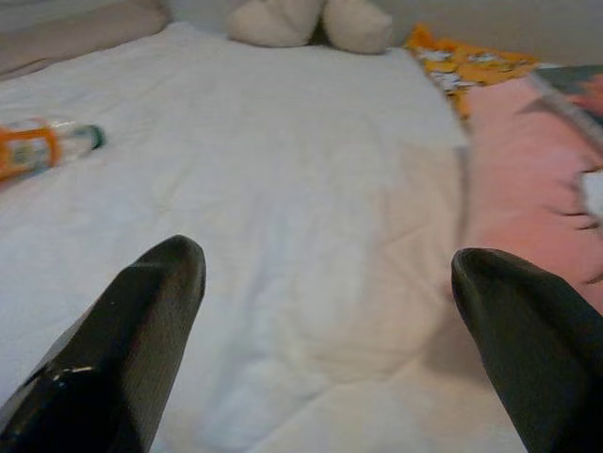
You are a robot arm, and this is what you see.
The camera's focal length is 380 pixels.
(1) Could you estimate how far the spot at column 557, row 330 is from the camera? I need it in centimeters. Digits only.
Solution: 6.4
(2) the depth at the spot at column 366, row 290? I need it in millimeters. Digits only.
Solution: 319
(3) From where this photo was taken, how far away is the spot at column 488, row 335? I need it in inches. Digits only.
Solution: 3.4
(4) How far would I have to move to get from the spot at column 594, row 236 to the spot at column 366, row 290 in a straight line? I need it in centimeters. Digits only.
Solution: 15.9
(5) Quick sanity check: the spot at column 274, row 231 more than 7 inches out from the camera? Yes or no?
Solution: Yes
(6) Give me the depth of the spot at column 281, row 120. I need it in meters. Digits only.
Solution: 0.608
